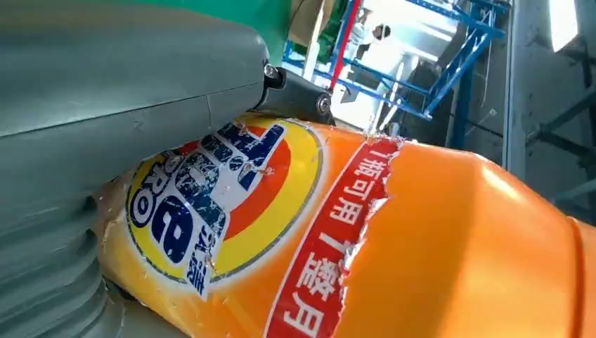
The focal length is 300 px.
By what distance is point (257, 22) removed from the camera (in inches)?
30.39
